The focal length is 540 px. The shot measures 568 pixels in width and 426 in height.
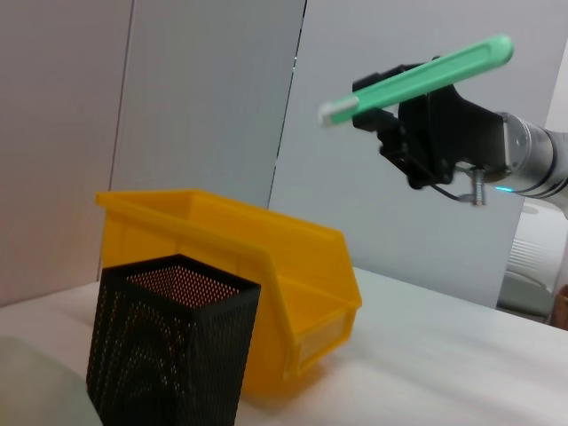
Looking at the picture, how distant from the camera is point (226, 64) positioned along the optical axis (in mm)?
746

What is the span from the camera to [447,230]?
86.9 cm

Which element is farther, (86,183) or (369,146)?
(369,146)

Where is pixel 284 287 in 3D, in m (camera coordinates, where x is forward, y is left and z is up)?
(0.545, -0.007, -0.073)

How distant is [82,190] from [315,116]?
1.554ft

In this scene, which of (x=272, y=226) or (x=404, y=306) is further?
(x=404, y=306)

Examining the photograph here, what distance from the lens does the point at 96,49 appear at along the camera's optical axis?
53.7 centimetres

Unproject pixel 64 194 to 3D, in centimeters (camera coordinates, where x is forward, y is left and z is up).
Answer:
(54.4, 21.3, 2.1)

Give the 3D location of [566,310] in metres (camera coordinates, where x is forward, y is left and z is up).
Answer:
(2.283, -1.208, -0.396)

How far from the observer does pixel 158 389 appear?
12.08 inches

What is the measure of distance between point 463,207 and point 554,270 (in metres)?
2.011

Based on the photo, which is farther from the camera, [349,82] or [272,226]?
[349,82]

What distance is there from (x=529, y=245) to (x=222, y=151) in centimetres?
223.5

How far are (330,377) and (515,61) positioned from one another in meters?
0.578

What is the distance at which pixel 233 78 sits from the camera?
77.1 centimetres

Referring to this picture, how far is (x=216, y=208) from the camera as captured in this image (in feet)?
1.913

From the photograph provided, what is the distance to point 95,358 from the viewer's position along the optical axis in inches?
13.05

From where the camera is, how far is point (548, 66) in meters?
0.793

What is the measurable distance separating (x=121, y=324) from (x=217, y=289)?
0.074 meters

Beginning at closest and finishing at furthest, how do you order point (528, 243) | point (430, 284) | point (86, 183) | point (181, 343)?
point (181, 343), point (86, 183), point (430, 284), point (528, 243)

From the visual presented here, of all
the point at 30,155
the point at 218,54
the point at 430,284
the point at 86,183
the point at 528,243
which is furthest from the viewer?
the point at 528,243

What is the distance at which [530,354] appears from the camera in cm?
64.9

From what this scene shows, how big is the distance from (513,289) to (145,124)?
233.0 cm
